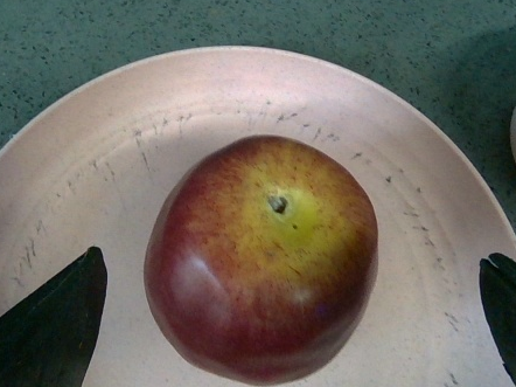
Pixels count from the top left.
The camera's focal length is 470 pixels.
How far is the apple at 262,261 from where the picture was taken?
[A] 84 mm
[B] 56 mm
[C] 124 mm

C

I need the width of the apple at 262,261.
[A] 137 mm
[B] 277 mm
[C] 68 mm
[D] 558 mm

C

